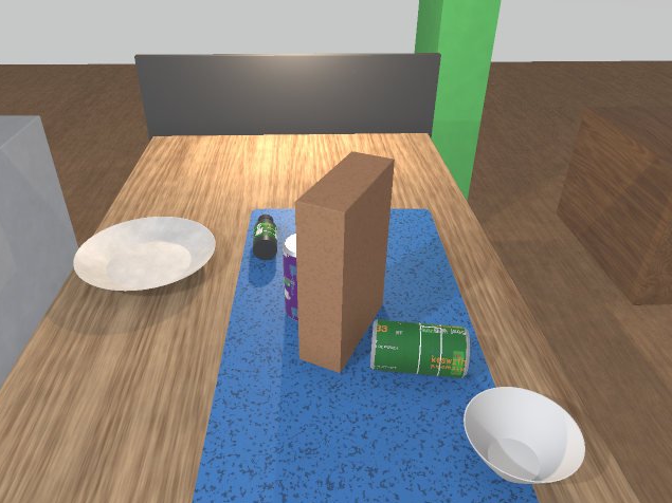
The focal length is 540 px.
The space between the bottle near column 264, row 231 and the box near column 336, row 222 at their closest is 15.2 cm.
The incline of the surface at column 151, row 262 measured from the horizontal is 0 degrees.
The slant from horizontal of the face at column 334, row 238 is 90 degrees.
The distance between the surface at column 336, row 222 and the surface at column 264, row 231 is 36.2 cm.
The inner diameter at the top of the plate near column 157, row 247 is 22.7 cm.
